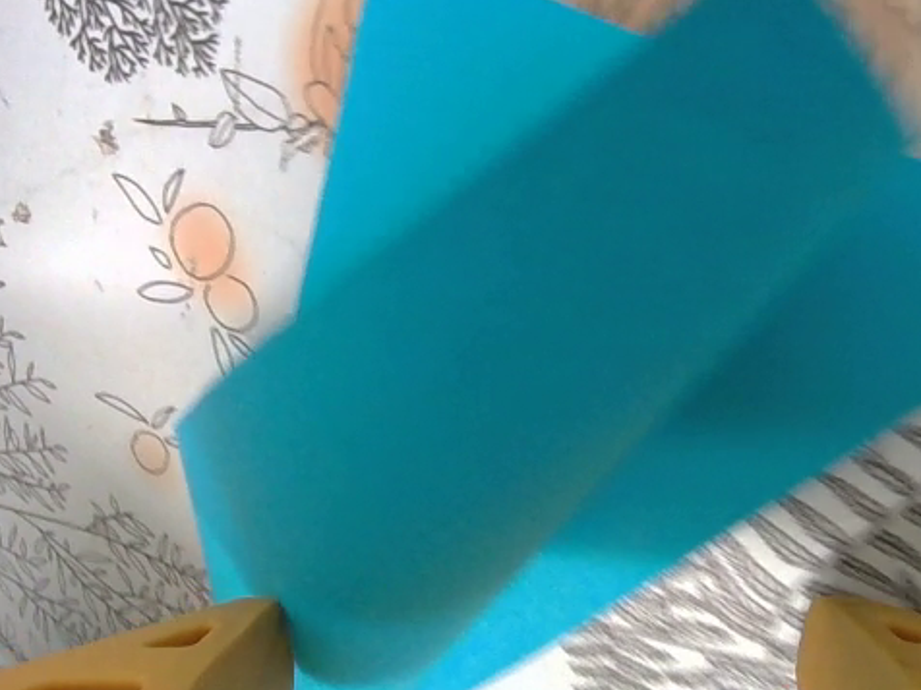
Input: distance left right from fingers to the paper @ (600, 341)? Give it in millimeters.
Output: right by 6 millimeters
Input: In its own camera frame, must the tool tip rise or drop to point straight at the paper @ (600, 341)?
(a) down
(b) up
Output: (b)
